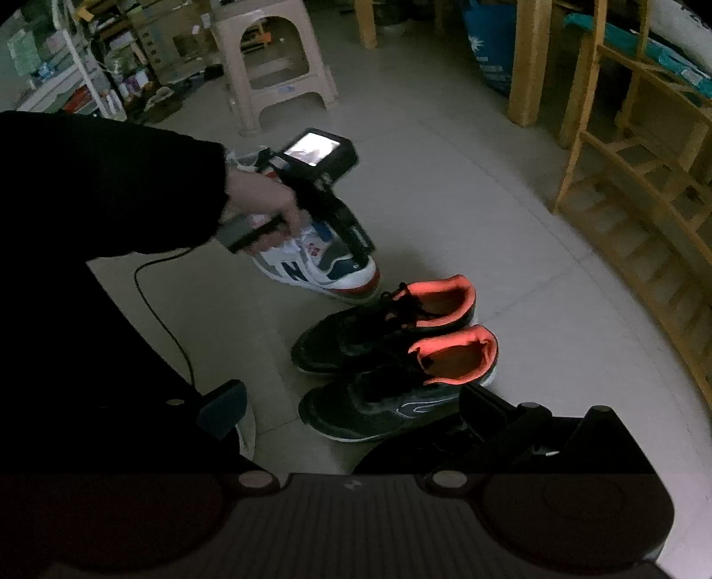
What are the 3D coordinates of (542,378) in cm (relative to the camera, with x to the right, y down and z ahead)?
(30.9, 12.0, 46.9)

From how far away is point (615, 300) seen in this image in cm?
50.9

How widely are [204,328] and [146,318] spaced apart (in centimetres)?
17.6

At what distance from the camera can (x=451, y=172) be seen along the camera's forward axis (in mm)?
737

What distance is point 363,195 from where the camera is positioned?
729mm

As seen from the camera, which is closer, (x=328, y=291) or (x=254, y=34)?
(x=328, y=291)

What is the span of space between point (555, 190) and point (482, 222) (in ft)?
0.829

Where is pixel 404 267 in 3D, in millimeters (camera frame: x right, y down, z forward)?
(98, -69, 613)

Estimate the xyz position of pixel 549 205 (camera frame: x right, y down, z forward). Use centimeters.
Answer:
(45.6, -22.9, 64.9)

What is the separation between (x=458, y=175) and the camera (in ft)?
2.392

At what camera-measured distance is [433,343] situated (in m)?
0.430

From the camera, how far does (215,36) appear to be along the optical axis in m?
0.709

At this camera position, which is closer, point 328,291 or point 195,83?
point 328,291

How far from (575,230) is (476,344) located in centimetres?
42.8

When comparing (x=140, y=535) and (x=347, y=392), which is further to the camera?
(x=347, y=392)

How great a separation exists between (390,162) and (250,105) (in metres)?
0.514

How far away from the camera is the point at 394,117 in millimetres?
906

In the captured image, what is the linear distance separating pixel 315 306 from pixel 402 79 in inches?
40.91

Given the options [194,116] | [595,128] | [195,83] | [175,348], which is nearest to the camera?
[175,348]

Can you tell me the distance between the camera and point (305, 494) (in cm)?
5.4

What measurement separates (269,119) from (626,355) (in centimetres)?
123.0

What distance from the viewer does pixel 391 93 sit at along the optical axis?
100.9 centimetres

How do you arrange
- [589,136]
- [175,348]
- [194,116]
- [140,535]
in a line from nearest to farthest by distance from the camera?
[140,535] → [589,136] → [175,348] → [194,116]
